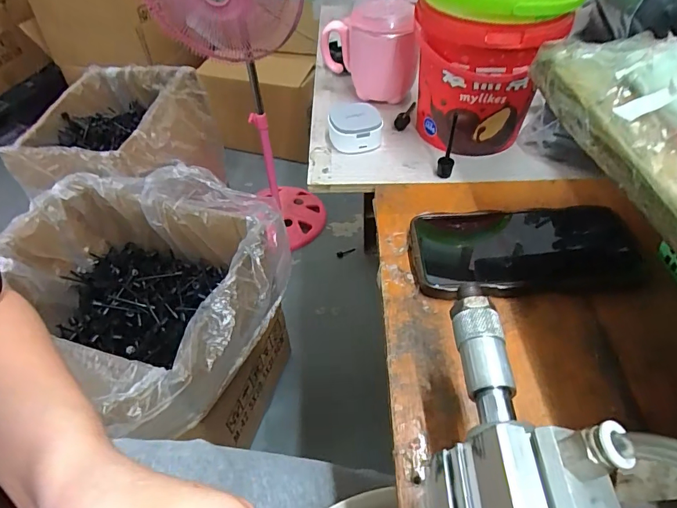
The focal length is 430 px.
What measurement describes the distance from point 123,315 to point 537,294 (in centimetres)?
75.4

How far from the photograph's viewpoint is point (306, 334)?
118.5 cm

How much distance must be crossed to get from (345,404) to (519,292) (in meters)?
0.95

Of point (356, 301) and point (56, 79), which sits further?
point (56, 79)

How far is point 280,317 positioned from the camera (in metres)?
0.95

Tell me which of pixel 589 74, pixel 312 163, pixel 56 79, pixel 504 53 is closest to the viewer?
pixel 589 74

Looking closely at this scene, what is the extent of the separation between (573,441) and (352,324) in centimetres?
105.2

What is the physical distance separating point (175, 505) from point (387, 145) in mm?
371

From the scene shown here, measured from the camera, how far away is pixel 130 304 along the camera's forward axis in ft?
2.68

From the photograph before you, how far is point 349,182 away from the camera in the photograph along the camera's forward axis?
0.41 meters

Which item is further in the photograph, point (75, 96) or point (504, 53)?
point (75, 96)

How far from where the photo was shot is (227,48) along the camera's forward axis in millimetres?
984

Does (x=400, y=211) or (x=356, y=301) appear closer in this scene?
(x=400, y=211)

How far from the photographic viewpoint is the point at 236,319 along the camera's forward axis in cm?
61.7

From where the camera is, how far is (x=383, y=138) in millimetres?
445

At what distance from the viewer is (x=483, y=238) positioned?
519 millimetres

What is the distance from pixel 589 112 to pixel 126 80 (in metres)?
1.32

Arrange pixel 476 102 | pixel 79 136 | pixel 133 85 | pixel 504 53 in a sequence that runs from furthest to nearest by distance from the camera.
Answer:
pixel 133 85, pixel 79 136, pixel 476 102, pixel 504 53

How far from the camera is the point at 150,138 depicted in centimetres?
99.2

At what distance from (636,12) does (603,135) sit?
17.3 centimetres

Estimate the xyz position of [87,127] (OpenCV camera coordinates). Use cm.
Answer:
(-68.3, -34.4, 116.2)

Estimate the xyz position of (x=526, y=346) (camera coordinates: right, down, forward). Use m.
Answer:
(0.126, 0.062, 0.286)

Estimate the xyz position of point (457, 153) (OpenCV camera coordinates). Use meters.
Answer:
(0.120, -0.101, 0.432)
